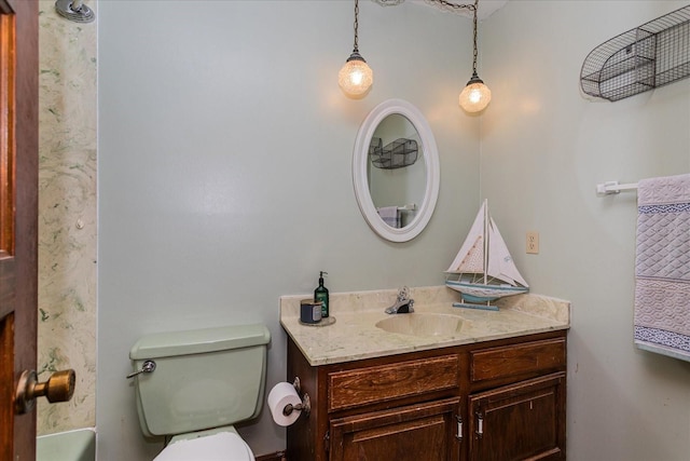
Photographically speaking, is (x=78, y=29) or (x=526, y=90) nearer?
(x=78, y=29)

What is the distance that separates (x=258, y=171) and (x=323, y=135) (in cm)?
39

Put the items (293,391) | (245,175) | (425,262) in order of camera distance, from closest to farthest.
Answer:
(293,391) → (245,175) → (425,262)

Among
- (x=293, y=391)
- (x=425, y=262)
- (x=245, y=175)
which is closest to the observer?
(x=293, y=391)

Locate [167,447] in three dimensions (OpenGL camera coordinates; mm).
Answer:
(-647, -791, -1237)

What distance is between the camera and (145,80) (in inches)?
57.0

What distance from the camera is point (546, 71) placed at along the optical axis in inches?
66.4

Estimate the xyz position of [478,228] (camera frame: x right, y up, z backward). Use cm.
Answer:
(73, 1, -186)

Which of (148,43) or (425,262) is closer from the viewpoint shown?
(148,43)

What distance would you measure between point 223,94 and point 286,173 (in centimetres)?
45

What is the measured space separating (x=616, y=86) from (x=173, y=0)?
74.9 inches

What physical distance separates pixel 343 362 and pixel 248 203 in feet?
2.78

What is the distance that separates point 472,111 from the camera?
196 centimetres

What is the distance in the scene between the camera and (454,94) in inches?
79.8

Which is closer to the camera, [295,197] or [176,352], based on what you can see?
[176,352]

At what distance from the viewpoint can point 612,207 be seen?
1.40 metres

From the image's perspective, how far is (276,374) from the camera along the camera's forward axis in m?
1.62

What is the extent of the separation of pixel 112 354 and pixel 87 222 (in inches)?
21.7

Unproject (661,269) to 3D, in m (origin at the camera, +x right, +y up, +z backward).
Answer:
(1.10, -0.14, -1.18)

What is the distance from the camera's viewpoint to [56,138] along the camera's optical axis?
4.40 feet

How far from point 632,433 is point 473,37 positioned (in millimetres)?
2111

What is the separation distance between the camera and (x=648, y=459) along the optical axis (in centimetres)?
129

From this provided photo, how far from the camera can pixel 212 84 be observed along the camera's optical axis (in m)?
1.55
